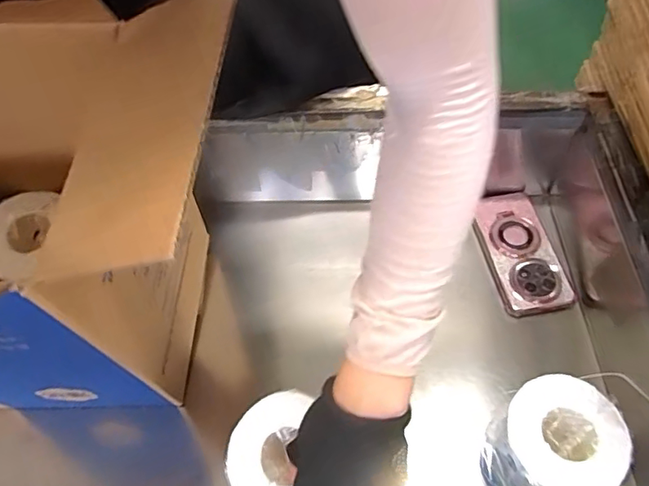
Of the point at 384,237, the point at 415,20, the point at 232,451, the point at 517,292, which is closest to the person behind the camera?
the point at 415,20

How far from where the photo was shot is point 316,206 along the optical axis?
0.681 m

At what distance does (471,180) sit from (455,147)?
0.024 meters

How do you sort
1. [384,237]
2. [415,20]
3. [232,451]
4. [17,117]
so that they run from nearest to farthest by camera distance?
[415,20] → [384,237] → [232,451] → [17,117]

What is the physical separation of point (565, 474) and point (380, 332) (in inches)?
8.40

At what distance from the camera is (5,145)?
0.558 m

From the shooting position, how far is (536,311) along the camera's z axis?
0.613 meters

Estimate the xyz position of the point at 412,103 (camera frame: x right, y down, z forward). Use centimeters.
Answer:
(4.9, -7.7, 29.9)

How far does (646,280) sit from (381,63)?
345 mm

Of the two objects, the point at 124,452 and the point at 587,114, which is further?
the point at 124,452

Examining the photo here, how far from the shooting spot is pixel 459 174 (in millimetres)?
309

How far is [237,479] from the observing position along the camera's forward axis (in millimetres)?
430

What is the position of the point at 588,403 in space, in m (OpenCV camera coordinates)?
(0.225, 0.136, 0.453)

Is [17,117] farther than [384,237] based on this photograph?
Yes

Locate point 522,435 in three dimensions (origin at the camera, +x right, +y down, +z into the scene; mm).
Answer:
(162, 158, 438)

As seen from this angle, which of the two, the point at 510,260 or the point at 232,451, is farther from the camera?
the point at 510,260

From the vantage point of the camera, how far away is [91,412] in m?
0.569

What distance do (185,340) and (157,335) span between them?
0.088 m

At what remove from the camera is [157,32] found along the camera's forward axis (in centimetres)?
34.5

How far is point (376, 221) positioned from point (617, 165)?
1.074 ft

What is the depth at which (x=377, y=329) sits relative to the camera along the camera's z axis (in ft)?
1.127

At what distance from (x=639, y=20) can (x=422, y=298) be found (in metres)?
0.389

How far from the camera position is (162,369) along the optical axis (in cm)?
49.0
